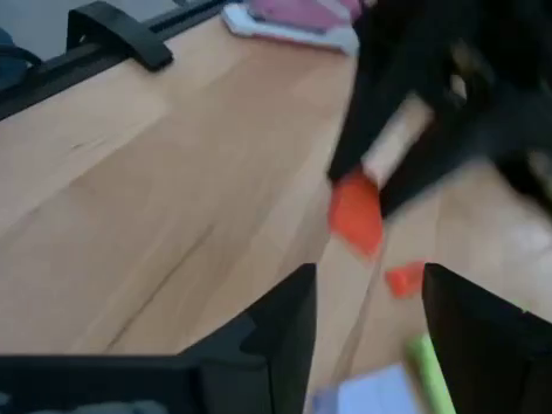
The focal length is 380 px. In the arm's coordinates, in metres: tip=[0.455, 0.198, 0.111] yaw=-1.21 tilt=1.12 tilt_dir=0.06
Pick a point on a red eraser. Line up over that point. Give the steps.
Red eraser: at (356, 220)
Spot straight below the gripper: (228, 376)
Gap right in the picture ≈ -0.001 m
Gap up in the picture ≈ 0.024 m
Picture right, in the arm's axes = (cos(yaw), sin(yaw)) = (cos(-1.21), sin(-1.21)) = (0.353, -0.936)
Picture up, in the arm's axes = (-sin(yaw), cos(yaw)) = (0.936, 0.353)
Move = gap right × picture right + gap up × picture up = -0.001 × (0.353, -0.936) + 0.024 × (0.936, 0.353) = (0.022, 0.009) m
Target = tip + move = (0.455, 0.198) + (0.022, 0.009) = (0.477, 0.207) m
Length of the move = √(0.022² + 0.009²) = 0.024 m
Lined up before moving (within 0.02 m)? 0.024 ≥ 0.02, so no
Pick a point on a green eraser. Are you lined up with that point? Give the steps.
Green eraser: at (420, 346)
Spot straight below the gripper: (228, 376)
Gap right in the picture ≈ 0.123 m
Gap up in the picture ≈ 0.035 m
Picture right, in the arm's axes = (cos(yaw), sin(yaw)) = (cos(-1.21), sin(-1.21)) = (0.353, -0.936)
Picture up, in the arm's axes = (-sin(yaw), cos(yaw)) = (0.936, 0.353)
Move = gap right × picture right + gap up × picture up = 0.123 × (0.353, -0.936) + 0.035 × (0.936, 0.353) = (0.076, -0.103) m
Target = tip + move = (0.455, 0.198) + (0.076, -0.103) = (0.531, 0.095) m
Length of the move = √(0.076² + (-0.103)²) = 0.128 m
Lined up (within 0.02 m)? 0.128 ≥ 0.02, so no
